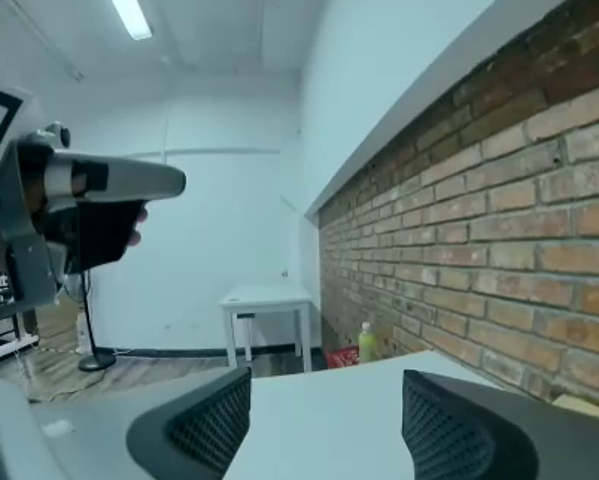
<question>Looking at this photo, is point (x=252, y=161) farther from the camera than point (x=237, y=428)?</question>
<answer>yep</answer>
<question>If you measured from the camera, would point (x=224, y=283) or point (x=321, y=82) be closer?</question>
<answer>Point (x=321, y=82), I think.</answer>
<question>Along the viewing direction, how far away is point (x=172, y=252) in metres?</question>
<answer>Somewhere near 2.13m.</answer>
